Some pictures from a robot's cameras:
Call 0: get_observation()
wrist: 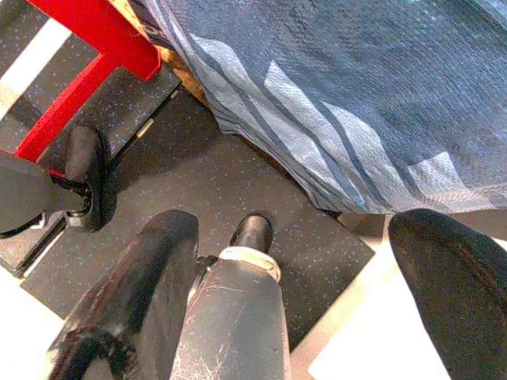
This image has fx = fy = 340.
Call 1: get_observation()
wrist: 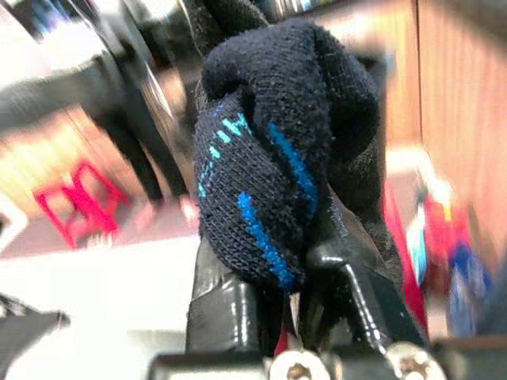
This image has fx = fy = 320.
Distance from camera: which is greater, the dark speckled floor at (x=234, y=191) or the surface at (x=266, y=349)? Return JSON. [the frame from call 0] {"answer": "dark speckled floor at (x=234, y=191)"}
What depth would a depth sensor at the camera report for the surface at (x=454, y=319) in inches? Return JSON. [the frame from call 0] {"answer_in": 3.0}
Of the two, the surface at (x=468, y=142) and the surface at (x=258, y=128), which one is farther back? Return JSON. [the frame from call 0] {"answer": "surface at (x=258, y=128)"}
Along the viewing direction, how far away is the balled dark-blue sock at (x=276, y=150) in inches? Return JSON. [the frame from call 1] {"answer_in": 2.2}
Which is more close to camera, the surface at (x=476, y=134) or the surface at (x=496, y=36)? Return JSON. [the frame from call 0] {"answer": "surface at (x=496, y=36)"}
